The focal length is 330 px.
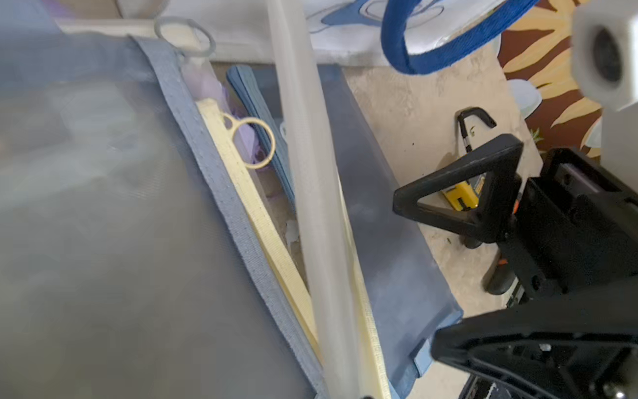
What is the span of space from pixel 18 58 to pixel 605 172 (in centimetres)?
23.2

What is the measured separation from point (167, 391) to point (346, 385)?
84mm

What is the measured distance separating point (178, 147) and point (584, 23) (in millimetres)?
157

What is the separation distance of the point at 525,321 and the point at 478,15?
29.8cm

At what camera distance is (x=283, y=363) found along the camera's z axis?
0.15m

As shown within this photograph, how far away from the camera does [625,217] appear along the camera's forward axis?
0.12 m

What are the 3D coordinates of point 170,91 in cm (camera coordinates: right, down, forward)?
(-5.5, -3.8, 13.7)

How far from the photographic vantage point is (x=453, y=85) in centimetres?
39.1

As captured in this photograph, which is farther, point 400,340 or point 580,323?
point 400,340

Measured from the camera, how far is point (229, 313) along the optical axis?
0.474 ft

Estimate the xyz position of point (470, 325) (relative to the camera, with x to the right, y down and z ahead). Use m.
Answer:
(0.054, 0.042, 0.109)

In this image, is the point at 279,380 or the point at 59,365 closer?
the point at 59,365

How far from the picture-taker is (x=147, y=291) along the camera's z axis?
128mm

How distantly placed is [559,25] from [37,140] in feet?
2.05

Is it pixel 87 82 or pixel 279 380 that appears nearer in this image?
pixel 87 82

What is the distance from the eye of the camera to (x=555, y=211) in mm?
160

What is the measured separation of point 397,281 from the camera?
252mm

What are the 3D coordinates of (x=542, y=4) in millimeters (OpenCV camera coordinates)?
(342, -276, 491)

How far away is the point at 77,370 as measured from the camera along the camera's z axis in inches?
4.43

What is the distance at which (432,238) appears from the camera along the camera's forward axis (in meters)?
0.29

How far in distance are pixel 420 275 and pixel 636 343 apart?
18.0 cm

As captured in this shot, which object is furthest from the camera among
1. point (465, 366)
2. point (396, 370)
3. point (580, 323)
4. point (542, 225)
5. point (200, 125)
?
point (396, 370)

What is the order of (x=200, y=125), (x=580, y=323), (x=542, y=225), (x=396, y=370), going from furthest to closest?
(x=396, y=370) > (x=542, y=225) > (x=200, y=125) > (x=580, y=323)
